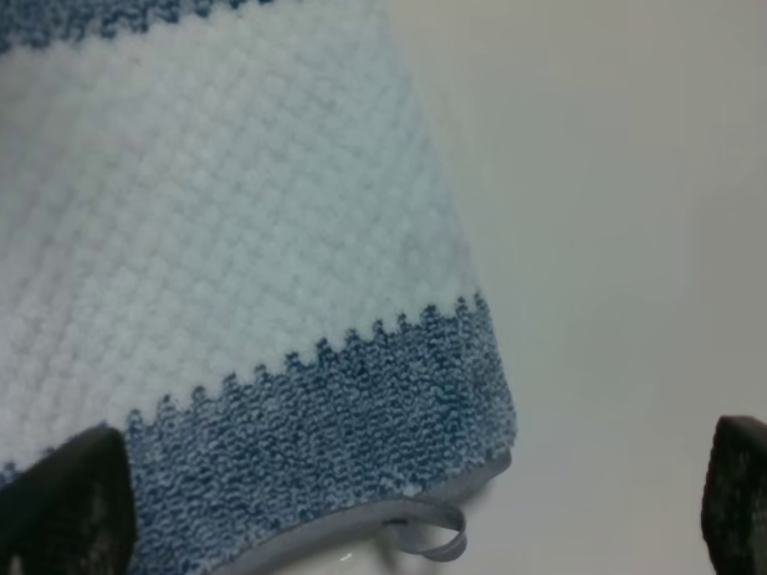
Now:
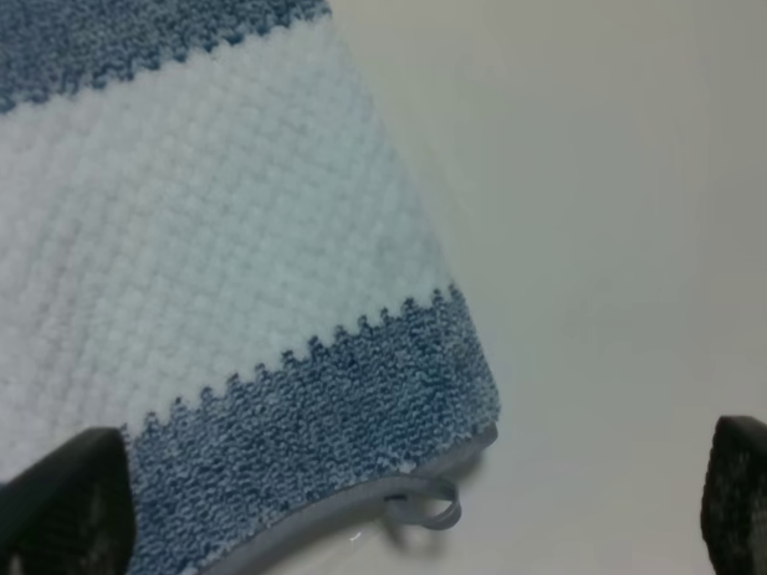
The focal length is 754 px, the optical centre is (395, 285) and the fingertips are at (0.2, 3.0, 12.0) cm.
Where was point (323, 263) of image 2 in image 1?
[341, 258]
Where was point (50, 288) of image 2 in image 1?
[33, 261]
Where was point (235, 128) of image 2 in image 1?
[257, 98]
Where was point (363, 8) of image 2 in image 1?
out of view
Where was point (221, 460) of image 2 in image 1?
[209, 469]
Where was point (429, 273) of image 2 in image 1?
[454, 279]
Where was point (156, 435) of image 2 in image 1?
[138, 436]
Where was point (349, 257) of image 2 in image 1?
[370, 254]
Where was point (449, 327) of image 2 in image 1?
[471, 340]
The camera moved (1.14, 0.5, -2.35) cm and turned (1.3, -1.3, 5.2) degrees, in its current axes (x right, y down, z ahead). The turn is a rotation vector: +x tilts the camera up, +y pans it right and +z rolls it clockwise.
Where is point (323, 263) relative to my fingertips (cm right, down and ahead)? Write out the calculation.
In image 1: (341, 258)
Lens distortion: small
Without the rotation = (341, 258) rotated by (-1.3, 1.3, -5.2) degrees = (357, 279)
Disparity in x = 357 − 323 = 34 px
Pixels from centre = 357 − 395 = -38 px
Depth = (focal length × move right − pixels from centre × move ahead) ÷ disparity = (754 × 1.14 − (-38) × (-2.35)) ÷ 34 = (859.56 − 89.3) ÷ 34 = 770.26 ÷ 34 = 22.7 cm
Right of the camera = (x − centre x) × depth ÷ focal length = (323 − 395) × 22.7 ÷ 754 = -2.2 cm
Down from the camera = (y − centre y) × depth ÷ focal length = (263 − 285) × 22.7 ÷ 754 = -0.7 cm
Offset = (right, down, depth) − fingertips = (-2.2, -0.7, 22.7) − (0.2, 3.0, 12.0) = (-2.4, -3.7, 10.7) cm
Would the fingertips close on that exact spot? no
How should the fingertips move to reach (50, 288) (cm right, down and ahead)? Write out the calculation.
In image 1: (33, 261)
Lens distortion: small
Without the rotation = (33, 261) rotated by (-1.3, 1.3, -5.2) degrees = (54, 310)
Disparity in y = 310 − 288 = 22 px
Pixels from centre = 310 − 285 = 25 px
Depth = (focal length × move down − pixels from centre × move ahead) ÷ disparity = (754 × 0.5 − 25 × (-2.35)) ÷ 22 = (377 − (-58.75)) ÷ 22 = 435.75 ÷ 22 = 19.8 cm
Right of the camera ≈ -8.9 cm
Down from the camera ≈ 0.1 cm
Offset = (right, down, depth) − fingertips = (-8.9, 0.1, 19.8) − (0.2, 3.0, 12.0) = (-9.1, -2.9, 7.8) cm
Would the fingertips close on that exact spot? no
